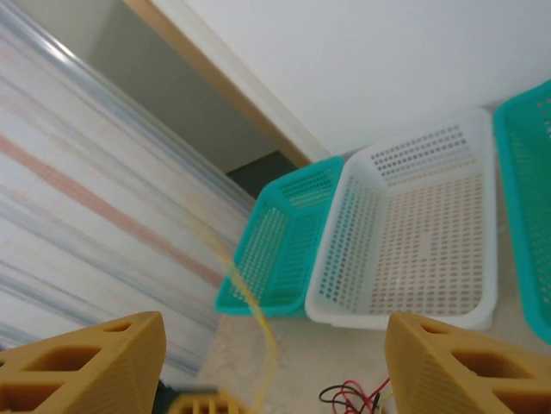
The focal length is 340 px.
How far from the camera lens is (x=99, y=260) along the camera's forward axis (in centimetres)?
76.5

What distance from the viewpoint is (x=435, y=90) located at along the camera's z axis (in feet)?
2.058

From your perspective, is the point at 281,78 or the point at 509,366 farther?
the point at 281,78

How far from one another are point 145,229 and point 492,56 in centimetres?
79.9

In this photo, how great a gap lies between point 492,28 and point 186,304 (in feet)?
2.788

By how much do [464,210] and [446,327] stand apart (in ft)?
1.736

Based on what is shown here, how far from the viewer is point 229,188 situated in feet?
3.299

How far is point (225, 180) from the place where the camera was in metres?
0.992

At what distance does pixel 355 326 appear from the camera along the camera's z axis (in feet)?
1.449

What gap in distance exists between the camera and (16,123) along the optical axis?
708 mm

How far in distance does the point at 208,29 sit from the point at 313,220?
475 millimetres

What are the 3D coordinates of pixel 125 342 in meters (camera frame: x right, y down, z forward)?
(-0.032, 0.030, 0.073)

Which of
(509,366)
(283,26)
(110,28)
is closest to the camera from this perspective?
(509,366)

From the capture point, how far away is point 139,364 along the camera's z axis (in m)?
0.080

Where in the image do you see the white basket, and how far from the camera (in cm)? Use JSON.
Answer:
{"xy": [413, 233], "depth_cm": 58.4}

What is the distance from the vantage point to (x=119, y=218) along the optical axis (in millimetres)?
811

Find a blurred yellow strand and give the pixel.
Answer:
(250, 303)

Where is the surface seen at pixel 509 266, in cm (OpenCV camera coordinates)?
(31.4, 8.1, 44.7)

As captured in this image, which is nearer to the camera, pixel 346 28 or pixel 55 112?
pixel 346 28
